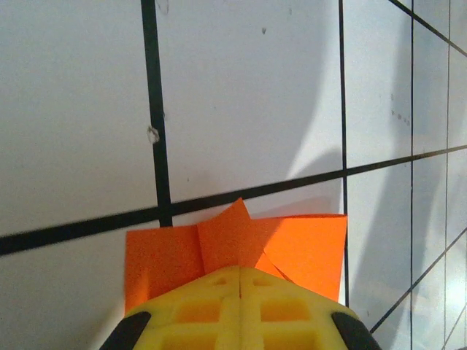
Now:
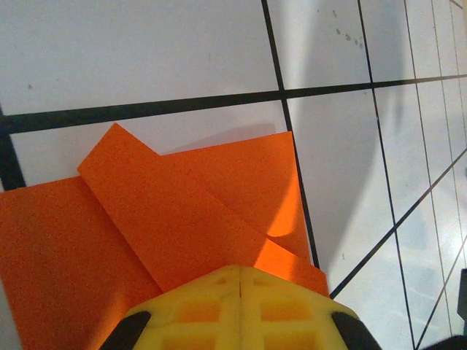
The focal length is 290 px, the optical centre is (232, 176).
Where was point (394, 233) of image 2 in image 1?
[410, 293]
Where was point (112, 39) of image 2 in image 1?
[242, 137]
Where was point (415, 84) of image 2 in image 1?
[446, 154]
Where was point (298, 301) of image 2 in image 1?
on the gripper
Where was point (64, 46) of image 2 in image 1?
[213, 146]
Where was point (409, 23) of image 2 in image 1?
[449, 98]
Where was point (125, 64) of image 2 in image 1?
[246, 156]
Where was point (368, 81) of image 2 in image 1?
[409, 154]
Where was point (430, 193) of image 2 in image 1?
[445, 256]
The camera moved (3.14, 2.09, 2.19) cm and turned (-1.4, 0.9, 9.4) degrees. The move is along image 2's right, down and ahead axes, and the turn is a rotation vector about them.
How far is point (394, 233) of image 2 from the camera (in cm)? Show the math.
In image 1: (410, 293)
Lens distortion: small
With the camera's turn undone = (410, 293) rotated by (1.4, -0.9, -9.4) degrees = (418, 254)
Shift in x = 418 - 394 = 24 px
Pixels from centre = 418 - 232 = 186 px
Depth = (focal length * move right - pixels from centre * move ahead) / shift = (290 * 3.14 - 186 * 2.19) / 24 = (910.6 - 407.34) / 24 = 503.26 / 24 = 21.0 cm
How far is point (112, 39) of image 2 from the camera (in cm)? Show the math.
In image 1: (242, 137)
Lens distortion: small
With the camera's turn undone = (242, 137) rotated by (1.4, -0.9, -9.4) degrees = (230, 129)
Shift in x = 230 - 112 = 118 px
Pixels from centre = 230 - 232 = -2 px
Depth = (focal length * move right - pixels from centre * move ahead) / shift = (290 * 3.14 - (-2) * 2.19) / 118 = (910.6 - (-4.38)) / 118 = 914.98 / 118 = 7.8 cm
